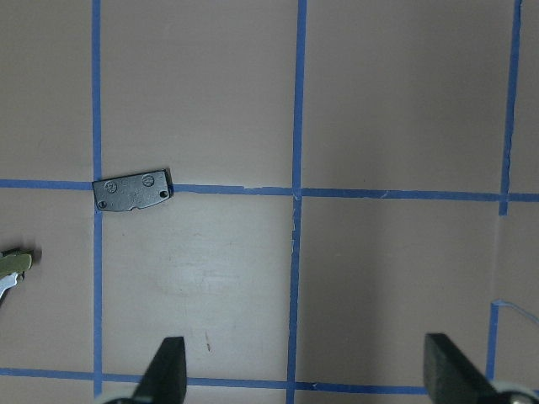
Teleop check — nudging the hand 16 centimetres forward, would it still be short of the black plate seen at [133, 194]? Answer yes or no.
Yes.

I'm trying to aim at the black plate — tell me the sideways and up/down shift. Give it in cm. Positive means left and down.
+17.7, -3.5

